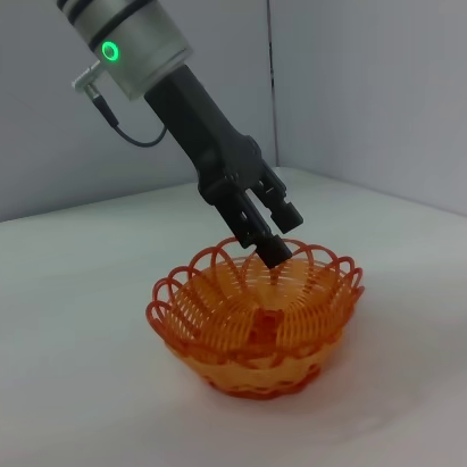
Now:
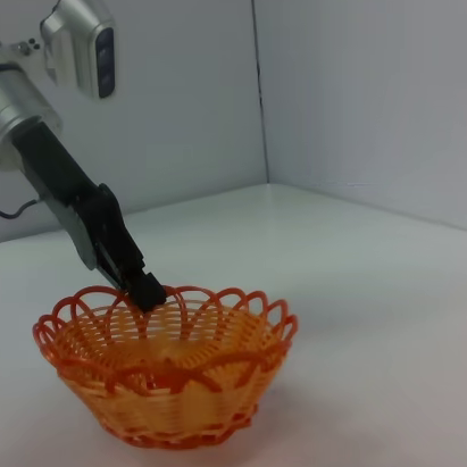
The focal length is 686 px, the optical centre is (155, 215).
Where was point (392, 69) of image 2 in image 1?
[410, 49]
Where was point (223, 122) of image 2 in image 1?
[233, 101]
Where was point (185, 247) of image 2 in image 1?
[193, 228]
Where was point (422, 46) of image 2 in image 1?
[442, 25]
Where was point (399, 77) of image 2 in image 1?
[417, 58]
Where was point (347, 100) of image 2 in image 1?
[362, 81]
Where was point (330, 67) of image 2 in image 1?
[345, 46]
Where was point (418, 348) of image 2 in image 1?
[432, 337]
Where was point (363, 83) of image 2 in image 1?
[379, 63]
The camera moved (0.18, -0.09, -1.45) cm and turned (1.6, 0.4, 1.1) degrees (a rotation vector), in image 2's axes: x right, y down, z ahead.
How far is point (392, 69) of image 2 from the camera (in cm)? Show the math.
In image 1: (410, 49)
Lens distortion: small
Corrected for the turn = (410, 49) rotated by (-1.6, -0.4, -1.1) degrees = (400, 65)
Shift in x = 400 - 392 = 8 px, too small to triangulate
Depth ≈ 68.9 cm
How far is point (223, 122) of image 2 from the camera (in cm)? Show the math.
In image 1: (233, 101)
Lens distortion: small
Corrected for the turn = (233, 101) rotated by (-1.6, -0.4, -1.1) degrees = (226, 119)
Shift in x = 226 - 223 = 3 px, too small to triangulate
Depth ≈ 91.2 cm
